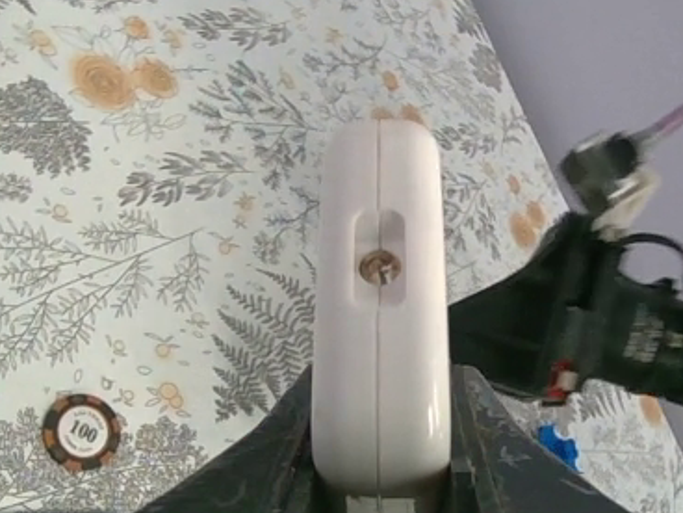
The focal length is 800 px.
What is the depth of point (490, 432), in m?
0.113
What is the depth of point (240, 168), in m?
0.556
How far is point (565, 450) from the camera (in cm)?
67.8
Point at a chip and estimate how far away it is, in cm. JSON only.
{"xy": [80, 430], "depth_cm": 40.7}
